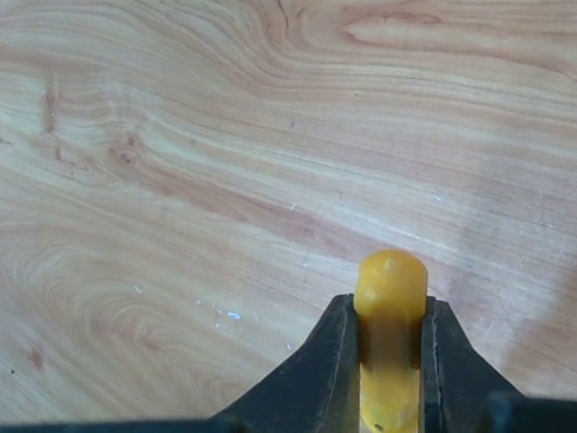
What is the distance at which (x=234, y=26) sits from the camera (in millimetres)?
308

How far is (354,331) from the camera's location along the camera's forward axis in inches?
4.75

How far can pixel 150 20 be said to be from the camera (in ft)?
1.16

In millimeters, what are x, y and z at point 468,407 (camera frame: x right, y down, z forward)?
(24, 26, 77)

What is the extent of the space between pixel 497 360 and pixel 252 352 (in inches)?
5.05

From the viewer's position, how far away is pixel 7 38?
1.511 ft

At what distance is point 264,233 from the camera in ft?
0.96

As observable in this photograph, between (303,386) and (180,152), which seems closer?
(303,386)

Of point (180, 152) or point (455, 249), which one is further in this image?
point (180, 152)

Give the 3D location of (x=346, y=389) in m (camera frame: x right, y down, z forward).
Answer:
(0.009, 0.028, 0.093)

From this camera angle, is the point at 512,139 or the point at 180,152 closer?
the point at 512,139

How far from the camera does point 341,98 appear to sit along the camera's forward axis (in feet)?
0.86

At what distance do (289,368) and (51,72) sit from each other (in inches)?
14.84

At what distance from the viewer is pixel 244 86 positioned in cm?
30.3

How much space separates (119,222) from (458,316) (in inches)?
8.78

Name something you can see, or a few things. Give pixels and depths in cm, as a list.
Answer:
- yellow-handled screwdriver (389, 287): 12.3 cm

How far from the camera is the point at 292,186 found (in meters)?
0.28

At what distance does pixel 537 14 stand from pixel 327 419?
0.601 ft
